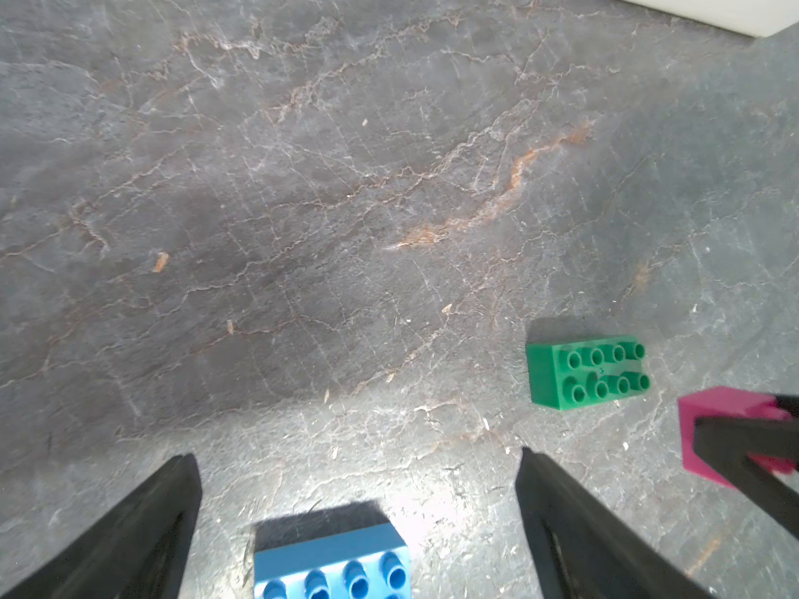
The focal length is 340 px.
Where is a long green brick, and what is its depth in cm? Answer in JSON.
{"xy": [588, 373], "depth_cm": 18.3}
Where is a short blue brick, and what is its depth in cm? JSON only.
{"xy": [356, 564], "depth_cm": 13.8}
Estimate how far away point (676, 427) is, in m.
0.223
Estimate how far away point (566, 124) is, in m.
0.225
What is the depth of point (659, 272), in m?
0.236
